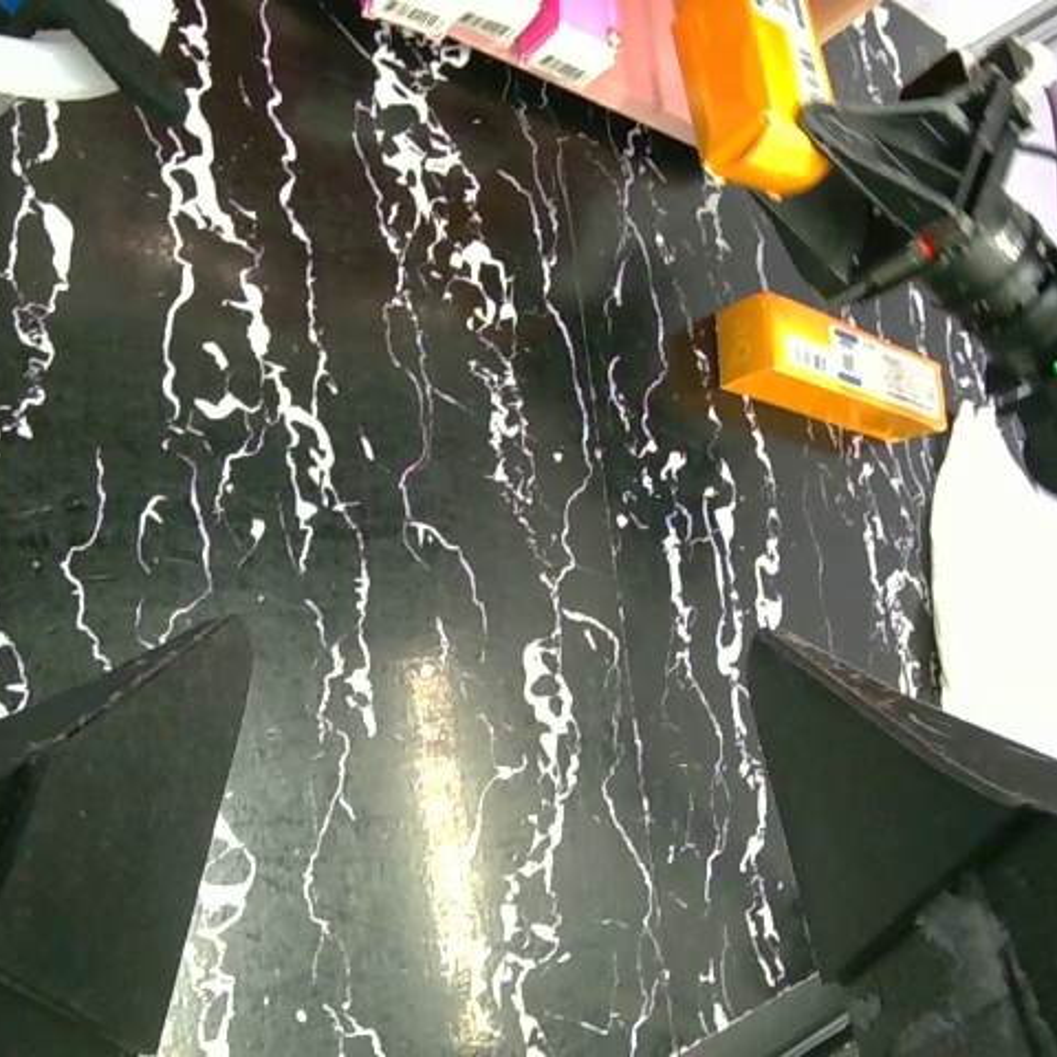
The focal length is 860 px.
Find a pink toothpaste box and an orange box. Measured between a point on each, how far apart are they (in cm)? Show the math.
Pink toothpaste box: pixel (567, 45), depth: about 39.2 cm
Orange box: pixel (787, 353), depth: about 47.7 cm
Difference in the image plane: about 17.8 cm
Depth difference = 47.7 - 39.2 = 8.5 cm
Total distance = sqrt(difference in the image plane^2 + depth difference^2) = sqrt(17.8^2 + 8.5^2) = 19.7 cm
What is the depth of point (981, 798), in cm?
7.8
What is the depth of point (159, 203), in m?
0.32
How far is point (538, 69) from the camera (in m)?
0.41
